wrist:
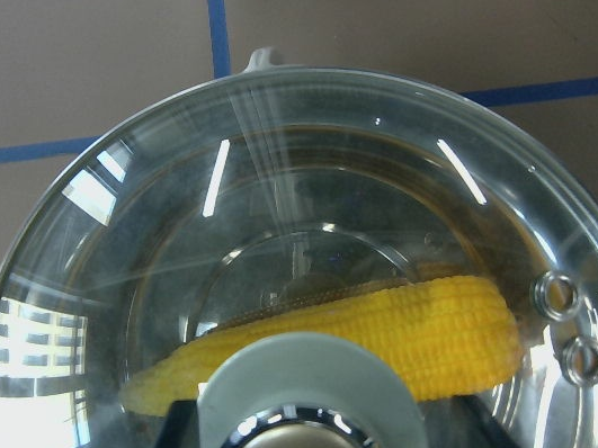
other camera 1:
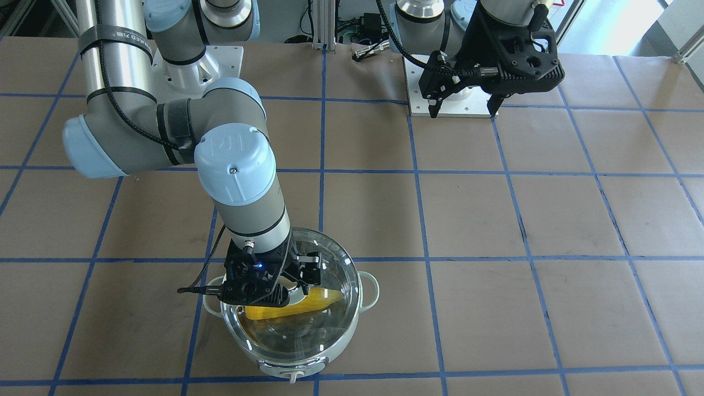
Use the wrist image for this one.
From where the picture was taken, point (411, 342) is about 217 mm away.
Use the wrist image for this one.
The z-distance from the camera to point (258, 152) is 223 mm.
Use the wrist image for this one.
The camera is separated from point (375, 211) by 255 mm.
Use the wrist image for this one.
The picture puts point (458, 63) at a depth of 305 mm.
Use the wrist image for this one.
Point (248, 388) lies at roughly 137 mm from the camera.
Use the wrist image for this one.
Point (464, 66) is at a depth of 305 mm.
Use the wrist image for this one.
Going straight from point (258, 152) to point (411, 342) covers 102 mm.
